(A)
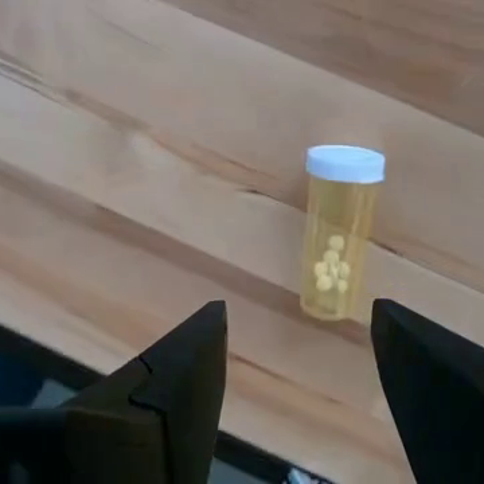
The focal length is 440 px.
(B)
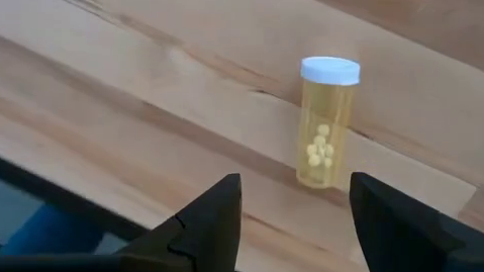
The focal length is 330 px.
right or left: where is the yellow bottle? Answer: right
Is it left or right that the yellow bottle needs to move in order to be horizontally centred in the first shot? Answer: left
